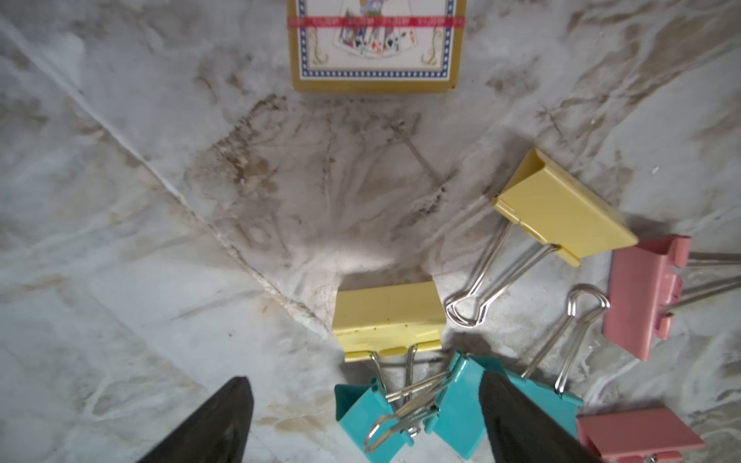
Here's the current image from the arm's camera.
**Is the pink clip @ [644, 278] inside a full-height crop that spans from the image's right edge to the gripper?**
Yes.

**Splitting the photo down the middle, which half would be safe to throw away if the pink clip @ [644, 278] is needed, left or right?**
Left.

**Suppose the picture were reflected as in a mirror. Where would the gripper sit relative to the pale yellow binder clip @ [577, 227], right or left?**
Right.

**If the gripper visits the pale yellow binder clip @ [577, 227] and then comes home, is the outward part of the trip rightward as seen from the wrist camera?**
Yes.

